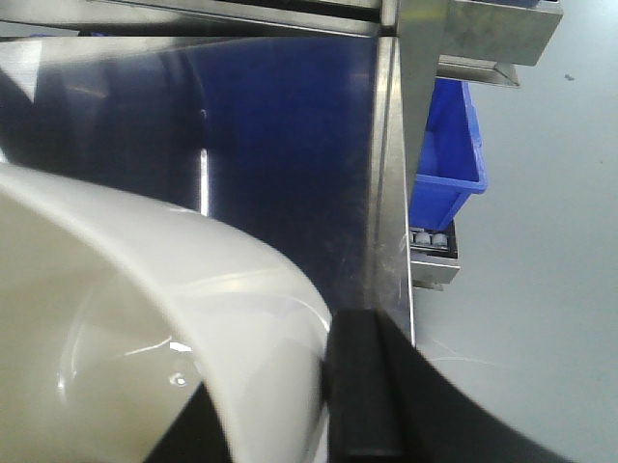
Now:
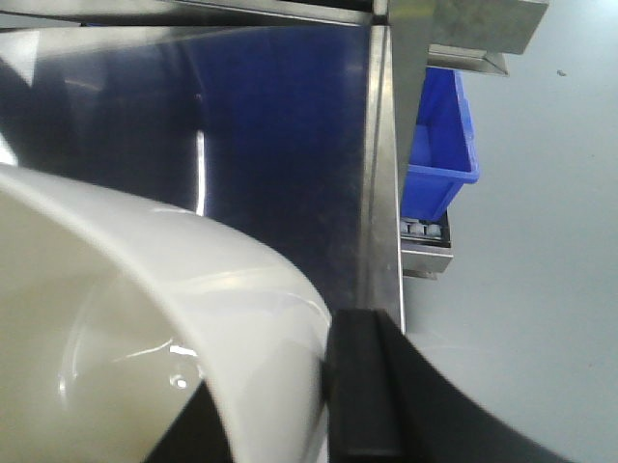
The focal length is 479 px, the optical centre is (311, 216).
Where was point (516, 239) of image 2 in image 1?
[524, 250]
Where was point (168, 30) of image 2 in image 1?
[169, 40]
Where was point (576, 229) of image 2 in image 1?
[586, 240]
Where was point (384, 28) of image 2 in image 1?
[392, 39]
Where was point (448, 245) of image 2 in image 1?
[455, 255]
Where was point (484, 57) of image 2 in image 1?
[495, 68]
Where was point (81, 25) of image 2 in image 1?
[79, 34]
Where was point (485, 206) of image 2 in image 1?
[492, 216]
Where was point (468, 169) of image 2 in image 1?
[476, 178]
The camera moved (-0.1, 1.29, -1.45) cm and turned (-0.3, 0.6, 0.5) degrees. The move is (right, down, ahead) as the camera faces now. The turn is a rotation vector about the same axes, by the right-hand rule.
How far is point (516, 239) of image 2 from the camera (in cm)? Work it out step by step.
In image 1: (524, 250)
Lens distortion: small
Corrected for the turn = (524, 250) rotated by (0.3, -0.6, -0.5) degrees = (518, 246)
Parallax in y = 246 - 239 = 7 px, too small to triangulate
Estimated depth ≈ 110.4 cm
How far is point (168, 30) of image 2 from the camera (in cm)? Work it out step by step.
In image 1: (169, 40)
Lens distortion: small
Corrected for the turn = (169, 40) rotated by (0.3, -0.6, -0.5) degrees = (162, 38)
Parallax in y = 38 - 30 = 8 px, too small to triangulate
Estimated depth ≈ 48.1 cm
